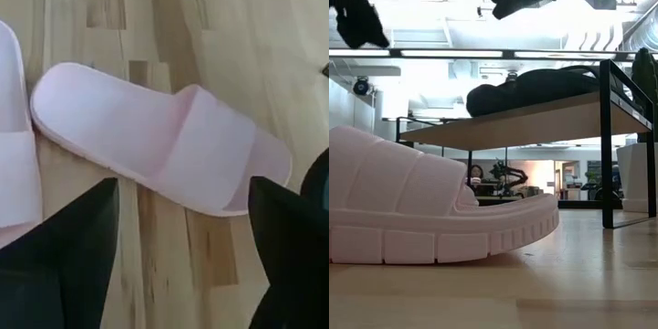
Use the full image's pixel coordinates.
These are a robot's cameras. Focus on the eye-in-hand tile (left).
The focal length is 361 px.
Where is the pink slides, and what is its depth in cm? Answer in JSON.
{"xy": [160, 146], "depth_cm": 31.7}
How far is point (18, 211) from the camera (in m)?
0.269
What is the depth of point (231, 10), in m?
0.444
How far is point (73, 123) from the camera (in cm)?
31.5
